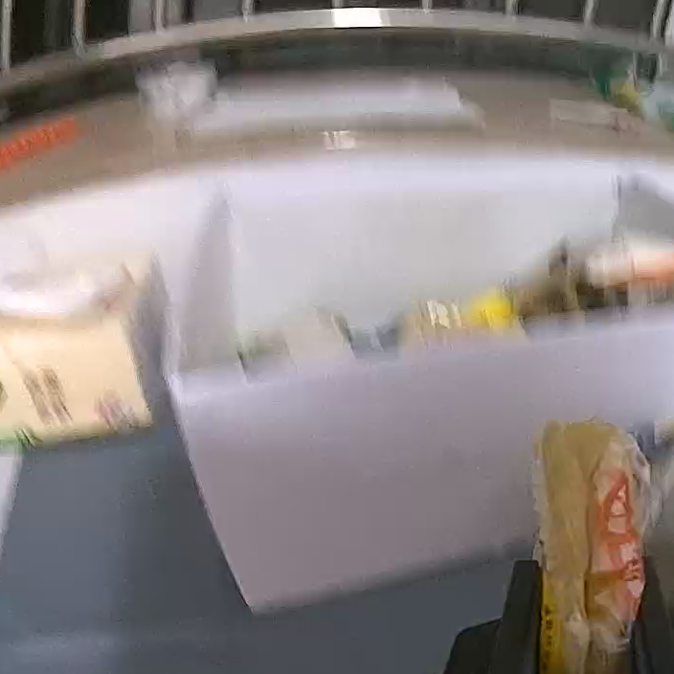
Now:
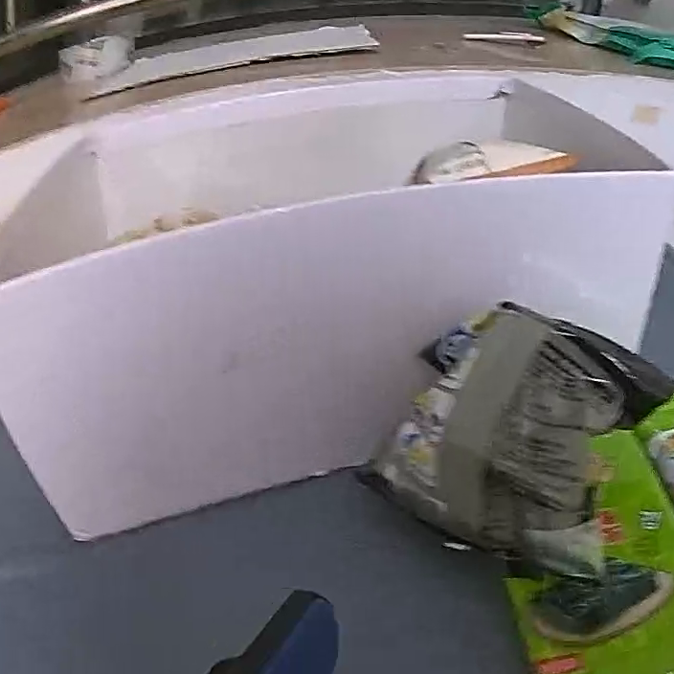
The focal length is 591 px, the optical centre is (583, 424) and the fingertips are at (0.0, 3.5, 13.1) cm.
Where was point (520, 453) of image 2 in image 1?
out of view
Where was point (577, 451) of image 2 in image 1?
out of view
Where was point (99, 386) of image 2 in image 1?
[323, 484]
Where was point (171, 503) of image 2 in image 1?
[359, 580]
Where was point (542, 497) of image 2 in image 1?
out of view
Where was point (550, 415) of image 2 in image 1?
out of view
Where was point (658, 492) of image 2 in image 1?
out of view
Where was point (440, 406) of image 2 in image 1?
[651, 511]
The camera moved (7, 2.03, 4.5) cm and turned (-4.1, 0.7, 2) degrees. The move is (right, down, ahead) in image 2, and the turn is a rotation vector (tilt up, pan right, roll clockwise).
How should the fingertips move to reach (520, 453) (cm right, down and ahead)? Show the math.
Match in image 1: out of view, so can't triangulate
Estimated depth ≈ 18.7 cm
Right of the camera = (x - centre x) × depth / focal length = (520 - 583) × 18.7 / 591 = -2.0 cm
Down from the camera = (y - centre y) × depth / focal length = (453 - 424) × 18.7 / 591 = 0.9 cm
From the fingertips = (right, down, depth) - fingertips = (-2.0, 0.9, 18.7) - (0.0, 3.5, 13.1) = (-2.0, -2.6, 5.6) cm
Between the fingers? no
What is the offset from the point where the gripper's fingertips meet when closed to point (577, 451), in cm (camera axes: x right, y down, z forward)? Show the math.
Match in image 1: out of view, so can't triangulate
Estimated depth ≈ 19.3 cm
Right of the camera = (x - centre x) × depth / focal length = (577 - 583) × 19.3 / 591 = -0.2 cm
Down from the camera = (y - centre y) × depth / focal length = (451 - 424) × 19.3 / 591 = 0.9 cm
From the fingertips = (right, down, depth) - fingertips = (-0.2, 0.9, 19.3) - (0.0, 3.5, 13.1) = (-0.2, -2.6, 6.2) cm
Between the fingers? no
